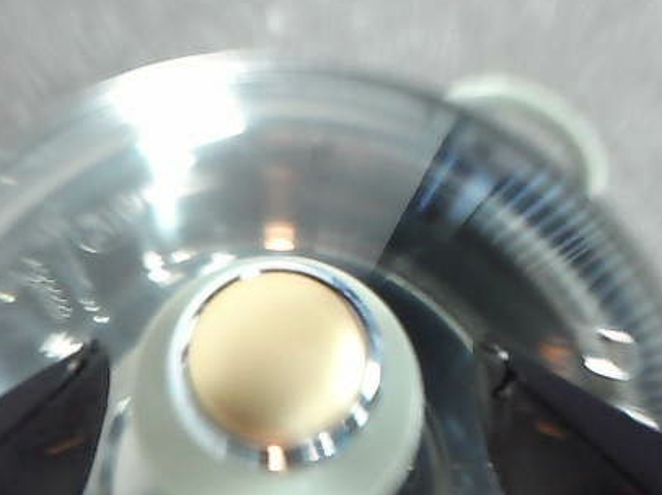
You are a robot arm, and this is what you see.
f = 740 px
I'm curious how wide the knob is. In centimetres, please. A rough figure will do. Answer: 4 cm
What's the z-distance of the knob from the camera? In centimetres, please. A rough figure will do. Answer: 15 cm
